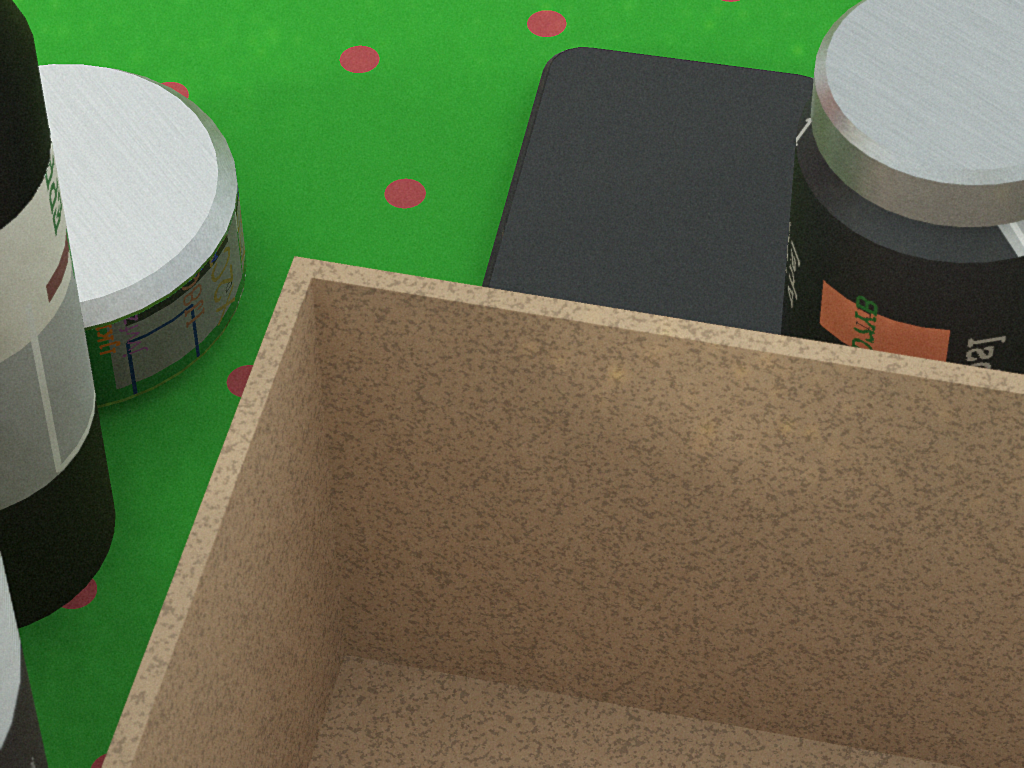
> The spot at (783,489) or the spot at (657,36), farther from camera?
spot at (657,36)
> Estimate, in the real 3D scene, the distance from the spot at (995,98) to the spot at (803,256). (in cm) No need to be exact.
5
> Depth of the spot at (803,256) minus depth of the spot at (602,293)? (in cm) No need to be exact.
-11
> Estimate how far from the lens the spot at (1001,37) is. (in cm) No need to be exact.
59
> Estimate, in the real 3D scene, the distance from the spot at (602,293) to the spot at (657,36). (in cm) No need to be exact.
10
